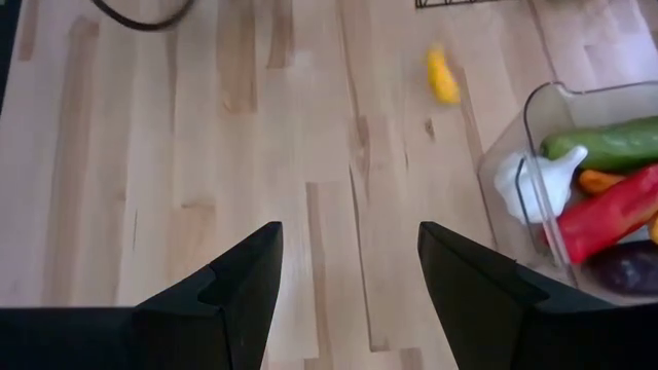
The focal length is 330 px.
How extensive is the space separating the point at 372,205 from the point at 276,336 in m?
0.15

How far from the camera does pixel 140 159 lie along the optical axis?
33.7 cm

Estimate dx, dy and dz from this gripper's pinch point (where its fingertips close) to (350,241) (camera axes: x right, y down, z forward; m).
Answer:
(0.010, 0.037, 0.201)

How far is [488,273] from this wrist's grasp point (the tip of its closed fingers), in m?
0.04

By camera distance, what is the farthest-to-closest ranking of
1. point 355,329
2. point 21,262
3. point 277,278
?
point 21,262
point 355,329
point 277,278

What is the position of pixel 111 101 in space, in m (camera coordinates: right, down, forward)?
(-0.232, -0.086, 0.356)

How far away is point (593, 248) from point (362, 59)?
27.2 cm

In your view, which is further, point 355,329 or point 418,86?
point 418,86

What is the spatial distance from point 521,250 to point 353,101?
0.21 meters

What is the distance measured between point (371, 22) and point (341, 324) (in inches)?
12.40

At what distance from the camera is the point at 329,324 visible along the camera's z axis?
292 mm

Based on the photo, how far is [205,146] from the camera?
1.112 ft

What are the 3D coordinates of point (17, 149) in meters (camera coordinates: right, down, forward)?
(-0.322, -0.033, 0.344)

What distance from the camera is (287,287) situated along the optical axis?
0.30 meters

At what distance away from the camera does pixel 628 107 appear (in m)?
0.33

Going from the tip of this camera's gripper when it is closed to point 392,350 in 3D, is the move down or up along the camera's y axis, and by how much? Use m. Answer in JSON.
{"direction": "down", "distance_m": 0.127}

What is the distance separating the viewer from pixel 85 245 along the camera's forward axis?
31.6cm

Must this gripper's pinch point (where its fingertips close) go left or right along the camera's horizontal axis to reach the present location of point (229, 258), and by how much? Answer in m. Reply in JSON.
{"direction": "left", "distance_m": 0.033}

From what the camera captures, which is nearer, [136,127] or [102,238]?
[102,238]

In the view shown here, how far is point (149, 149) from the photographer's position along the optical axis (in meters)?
0.34

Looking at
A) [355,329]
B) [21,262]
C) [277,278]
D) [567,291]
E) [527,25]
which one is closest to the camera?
[567,291]

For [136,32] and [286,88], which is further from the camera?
[136,32]

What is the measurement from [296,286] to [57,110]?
317 millimetres

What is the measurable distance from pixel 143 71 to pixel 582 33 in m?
0.48

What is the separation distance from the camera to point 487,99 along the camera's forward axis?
34.3 cm

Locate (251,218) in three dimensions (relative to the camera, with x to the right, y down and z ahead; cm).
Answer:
(-7.2, 3.5, 31.9)

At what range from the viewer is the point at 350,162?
33.0 centimetres
